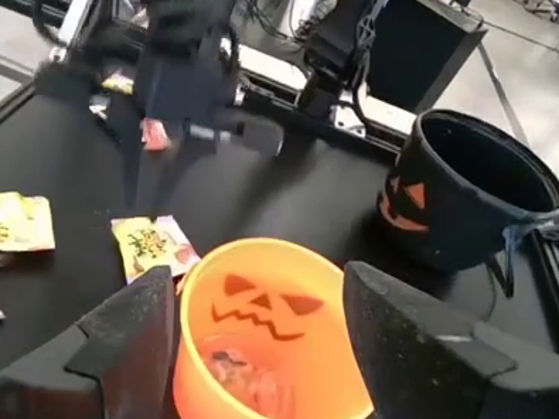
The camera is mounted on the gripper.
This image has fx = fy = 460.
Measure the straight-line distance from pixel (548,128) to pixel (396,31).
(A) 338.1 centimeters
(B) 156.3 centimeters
(B) 156.3 centimeters
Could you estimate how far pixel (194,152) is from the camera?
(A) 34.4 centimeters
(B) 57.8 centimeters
(A) 34.4 centimeters
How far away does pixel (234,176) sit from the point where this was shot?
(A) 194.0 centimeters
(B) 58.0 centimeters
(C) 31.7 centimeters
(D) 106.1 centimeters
(B) 58.0 centimeters
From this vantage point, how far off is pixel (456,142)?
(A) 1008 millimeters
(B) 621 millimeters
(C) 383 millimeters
(B) 621 millimeters
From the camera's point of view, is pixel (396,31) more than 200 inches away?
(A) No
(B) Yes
(A) No
